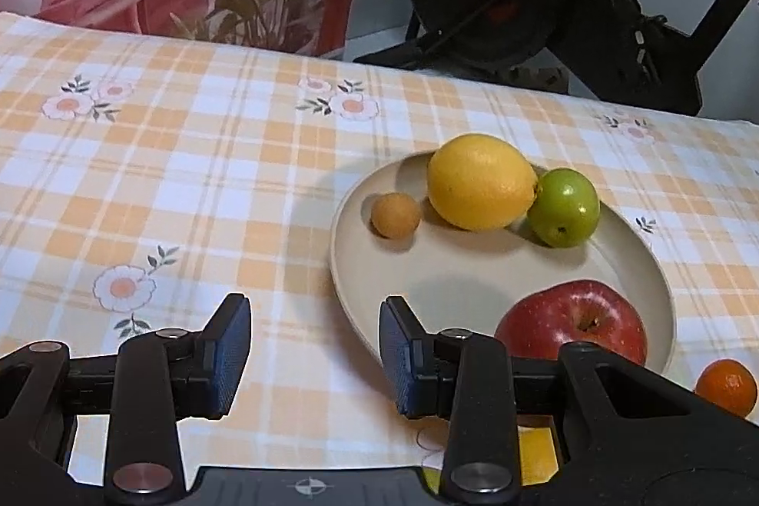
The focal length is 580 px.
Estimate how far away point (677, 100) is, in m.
1.073
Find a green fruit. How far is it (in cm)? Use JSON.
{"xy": [564, 215], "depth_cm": 30.7}
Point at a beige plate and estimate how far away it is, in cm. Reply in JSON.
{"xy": [458, 277], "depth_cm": 30.3}
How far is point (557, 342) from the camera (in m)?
0.207
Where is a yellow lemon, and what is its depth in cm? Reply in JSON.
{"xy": [478, 181], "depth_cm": 30.3}
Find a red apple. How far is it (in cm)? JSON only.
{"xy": [581, 309], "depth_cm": 21.7}
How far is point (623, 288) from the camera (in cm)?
30.0
